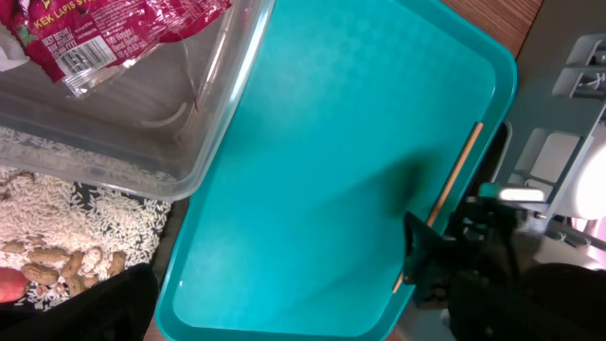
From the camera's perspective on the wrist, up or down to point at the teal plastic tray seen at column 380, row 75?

up

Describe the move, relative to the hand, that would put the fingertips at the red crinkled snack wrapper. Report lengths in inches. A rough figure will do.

left by 6; up by 3; forward by 6

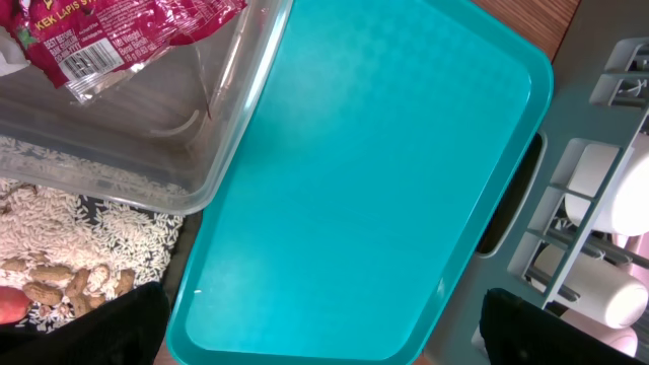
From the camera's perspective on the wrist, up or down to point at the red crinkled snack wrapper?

up

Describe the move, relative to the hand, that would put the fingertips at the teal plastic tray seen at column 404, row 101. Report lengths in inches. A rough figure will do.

right by 3; up by 0; forward by 10

